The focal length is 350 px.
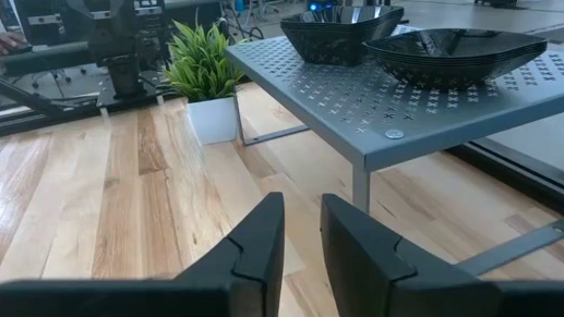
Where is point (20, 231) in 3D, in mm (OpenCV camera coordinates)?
(-286, 80, 374)

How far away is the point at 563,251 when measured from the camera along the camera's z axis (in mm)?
284

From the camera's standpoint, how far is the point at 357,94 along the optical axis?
25.2 centimetres

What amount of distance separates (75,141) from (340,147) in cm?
53.7

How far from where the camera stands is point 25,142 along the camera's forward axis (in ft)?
1.96

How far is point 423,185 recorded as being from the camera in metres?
0.38

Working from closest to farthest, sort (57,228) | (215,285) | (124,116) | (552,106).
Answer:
(215,285) → (552,106) → (57,228) → (124,116)

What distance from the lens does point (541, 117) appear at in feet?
0.70

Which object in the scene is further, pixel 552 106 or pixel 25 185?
pixel 25 185

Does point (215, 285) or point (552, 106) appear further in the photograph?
point (552, 106)

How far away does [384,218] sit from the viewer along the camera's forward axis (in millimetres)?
337

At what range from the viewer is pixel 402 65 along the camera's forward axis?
9.51 inches

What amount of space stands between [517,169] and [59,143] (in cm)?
64.8

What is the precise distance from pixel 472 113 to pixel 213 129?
1.180 feet

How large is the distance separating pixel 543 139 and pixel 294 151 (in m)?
0.28

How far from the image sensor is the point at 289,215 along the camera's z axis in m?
0.36

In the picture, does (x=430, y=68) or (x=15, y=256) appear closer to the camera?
(x=430, y=68)

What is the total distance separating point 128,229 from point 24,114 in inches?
19.34

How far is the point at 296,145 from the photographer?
0.48 metres

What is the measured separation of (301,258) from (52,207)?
0.31 meters

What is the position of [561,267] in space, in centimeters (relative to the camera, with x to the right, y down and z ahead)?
(20.7, 8.1, 27.1)

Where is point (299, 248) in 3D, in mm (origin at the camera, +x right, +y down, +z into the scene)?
(15, 79, 314)

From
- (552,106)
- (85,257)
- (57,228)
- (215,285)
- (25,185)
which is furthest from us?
(25,185)
